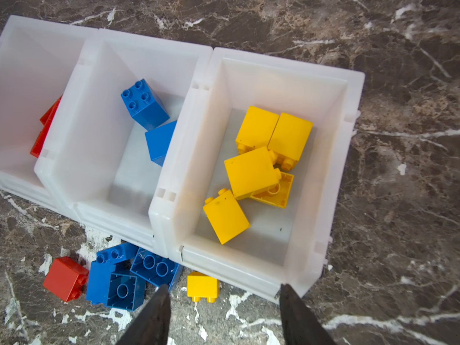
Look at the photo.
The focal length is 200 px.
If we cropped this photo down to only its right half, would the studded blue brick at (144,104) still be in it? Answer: no
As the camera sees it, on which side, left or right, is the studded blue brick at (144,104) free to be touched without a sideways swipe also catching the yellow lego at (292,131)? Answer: left
